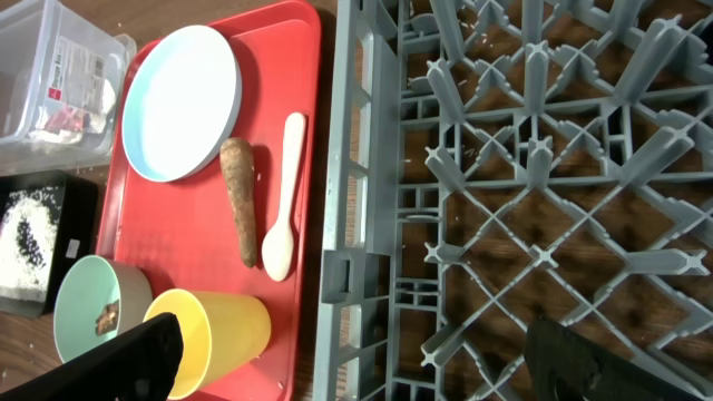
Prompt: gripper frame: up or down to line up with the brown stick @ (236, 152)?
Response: down

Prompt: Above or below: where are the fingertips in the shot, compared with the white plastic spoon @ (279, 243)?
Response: below

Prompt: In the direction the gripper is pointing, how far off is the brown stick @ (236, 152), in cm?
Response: 26

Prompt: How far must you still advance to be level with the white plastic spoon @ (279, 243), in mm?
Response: 211

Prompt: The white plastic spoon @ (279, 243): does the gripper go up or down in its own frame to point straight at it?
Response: down

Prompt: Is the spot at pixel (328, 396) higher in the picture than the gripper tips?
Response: no

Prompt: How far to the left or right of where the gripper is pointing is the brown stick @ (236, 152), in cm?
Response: left: 11

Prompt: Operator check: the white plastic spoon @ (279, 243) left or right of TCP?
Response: left

